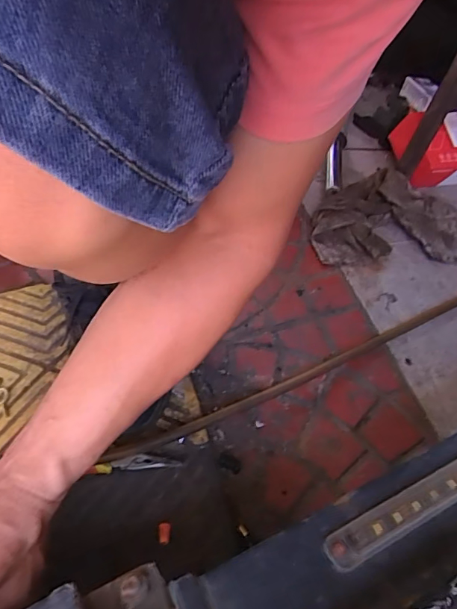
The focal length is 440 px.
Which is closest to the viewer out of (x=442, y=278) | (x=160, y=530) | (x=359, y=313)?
(x=160, y=530)

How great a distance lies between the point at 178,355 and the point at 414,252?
0.498 meters

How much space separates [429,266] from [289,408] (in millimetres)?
333

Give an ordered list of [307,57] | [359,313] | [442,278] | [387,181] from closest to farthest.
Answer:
[307,57]
[359,313]
[442,278]
[387,181]

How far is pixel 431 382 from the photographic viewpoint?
21.39 inches

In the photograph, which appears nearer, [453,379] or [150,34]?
[150,34]

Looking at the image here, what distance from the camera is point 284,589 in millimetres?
256

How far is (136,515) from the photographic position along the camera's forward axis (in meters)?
0.419

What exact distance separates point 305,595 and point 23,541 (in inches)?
7.28

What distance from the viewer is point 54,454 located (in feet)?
1.030

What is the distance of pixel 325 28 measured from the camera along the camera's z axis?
198 mm

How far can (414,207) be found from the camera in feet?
2.372

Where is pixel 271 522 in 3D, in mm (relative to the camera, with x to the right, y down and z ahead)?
(42, 215, 437)

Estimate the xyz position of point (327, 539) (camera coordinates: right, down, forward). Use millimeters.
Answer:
(61, 145, 272)

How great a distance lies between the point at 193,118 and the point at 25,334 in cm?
45.0

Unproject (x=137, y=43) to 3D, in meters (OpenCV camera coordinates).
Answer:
(-0.023, -0.067, 0.113)

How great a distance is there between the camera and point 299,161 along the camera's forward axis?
0.267 metres

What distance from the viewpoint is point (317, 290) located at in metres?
0.609

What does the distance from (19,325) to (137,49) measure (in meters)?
0.472

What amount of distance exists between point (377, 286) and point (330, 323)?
95mm

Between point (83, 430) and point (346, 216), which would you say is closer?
point (83, 430)

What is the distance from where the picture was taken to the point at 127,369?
320 millimetres

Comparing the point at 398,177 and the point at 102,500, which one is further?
the point at 398,177
